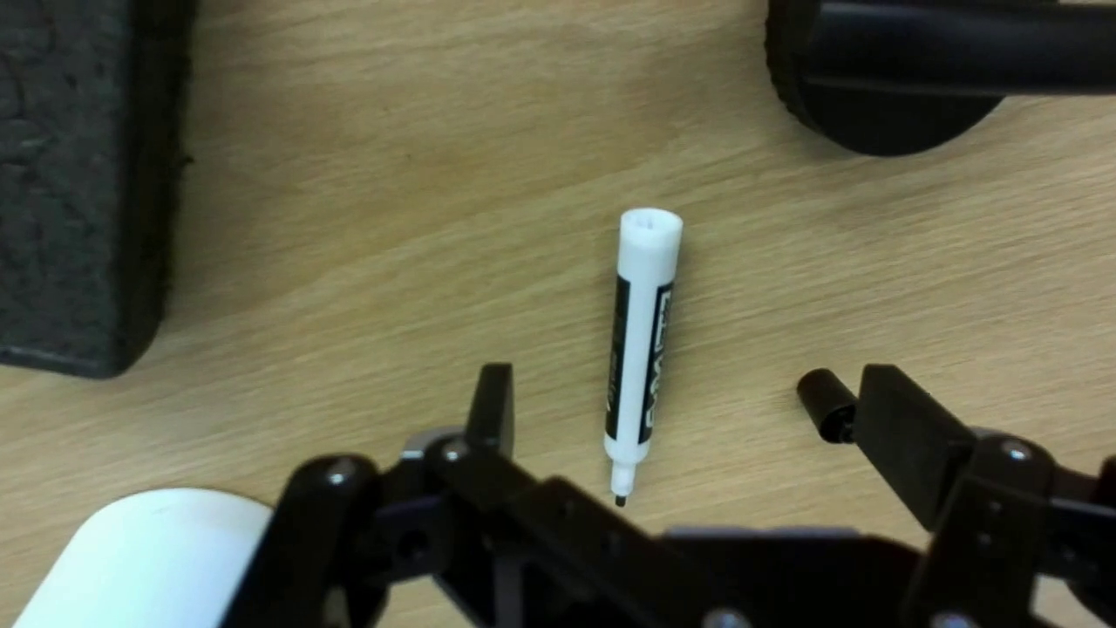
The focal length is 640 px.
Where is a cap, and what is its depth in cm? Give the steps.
Position in the image: (821, 400)
Opposite edges: (811, 371), (852, 442)
Size in the image = sqrt((852 - 811)^2 + (442 - 371)^2) = 82 px
Real size ≈ 2.9 cm
Depth = focal length * real size / size in the image = 640 * 2.9 / 82 = 22.6 cm
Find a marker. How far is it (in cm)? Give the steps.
Position in the image: (641, 336)
Opposite edges: (611, 354), (661, 360)
Size in the image = sqrt((661 - 611)^2 + (360 - 354)^2) = 50 px
Real size ≈ 1.6 cm
Depth = focal length * real size / size in the image = 640 * 1.6 / 50 = 20.5 cm
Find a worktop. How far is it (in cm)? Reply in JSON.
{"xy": [393, 243], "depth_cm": 19.5}
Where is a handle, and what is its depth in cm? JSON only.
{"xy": [924, 53], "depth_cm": 12.8}
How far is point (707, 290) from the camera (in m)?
0.217
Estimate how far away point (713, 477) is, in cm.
26.3
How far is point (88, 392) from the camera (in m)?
0.208
